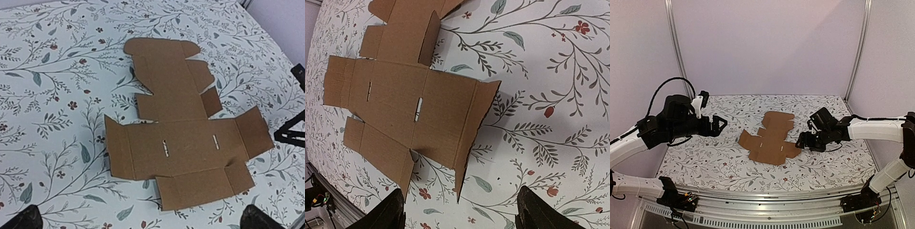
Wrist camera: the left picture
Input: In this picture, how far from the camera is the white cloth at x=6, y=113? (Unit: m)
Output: 0.34 meters
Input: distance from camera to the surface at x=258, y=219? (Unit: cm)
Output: 8 centimeters
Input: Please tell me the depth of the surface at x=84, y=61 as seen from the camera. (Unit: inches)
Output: 17 inches
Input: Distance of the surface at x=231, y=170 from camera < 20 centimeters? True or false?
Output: false
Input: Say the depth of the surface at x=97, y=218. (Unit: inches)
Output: 12 inches
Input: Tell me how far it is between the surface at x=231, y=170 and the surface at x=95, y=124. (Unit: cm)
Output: 26 centimeters
